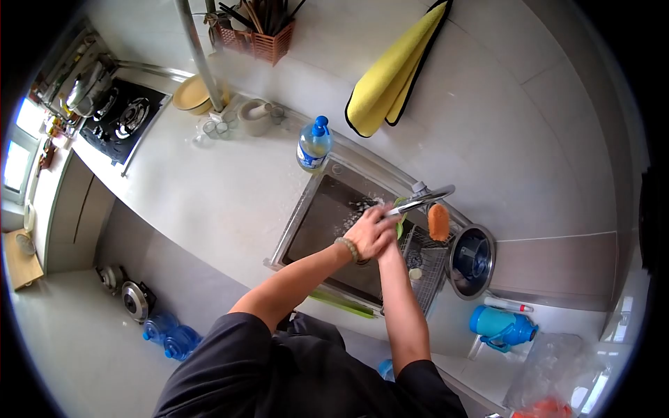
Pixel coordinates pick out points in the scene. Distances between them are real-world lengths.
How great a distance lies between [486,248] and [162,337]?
1.848 metres

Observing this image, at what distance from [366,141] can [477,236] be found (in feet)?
2.138

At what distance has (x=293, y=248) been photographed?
88.0 centimetres

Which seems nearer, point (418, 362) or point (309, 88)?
point (418, 362)

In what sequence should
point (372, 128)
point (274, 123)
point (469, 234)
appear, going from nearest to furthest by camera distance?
point (372, 128) → point (274, 123) → point (469, 234)

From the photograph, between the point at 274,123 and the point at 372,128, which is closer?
the point at 372,128

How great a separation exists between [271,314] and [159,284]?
1.514 metres

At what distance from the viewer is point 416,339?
37.6 cm

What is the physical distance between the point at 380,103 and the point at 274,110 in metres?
0.413

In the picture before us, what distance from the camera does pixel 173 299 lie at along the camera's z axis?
1.159 meters

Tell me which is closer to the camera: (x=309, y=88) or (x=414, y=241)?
(x=309, y=88)

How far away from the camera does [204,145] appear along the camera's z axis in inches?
25.35

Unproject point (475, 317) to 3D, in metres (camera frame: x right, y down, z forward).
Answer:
(0.709, 0.469, 0.785)

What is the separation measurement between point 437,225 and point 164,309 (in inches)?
68.59

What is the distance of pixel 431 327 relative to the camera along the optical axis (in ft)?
3.048

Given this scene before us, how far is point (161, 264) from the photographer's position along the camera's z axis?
121.0 cm

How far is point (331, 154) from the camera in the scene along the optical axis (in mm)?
743

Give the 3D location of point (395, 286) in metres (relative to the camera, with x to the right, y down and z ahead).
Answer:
(0.149, 0.148, 0.449)

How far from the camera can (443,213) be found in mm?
606

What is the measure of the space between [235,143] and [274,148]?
0.148 m

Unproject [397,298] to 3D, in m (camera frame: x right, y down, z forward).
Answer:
(0.151, 0.171, 0.436)

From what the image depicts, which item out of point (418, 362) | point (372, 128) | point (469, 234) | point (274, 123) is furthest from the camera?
point (469, 234)

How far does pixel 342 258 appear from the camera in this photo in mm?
458
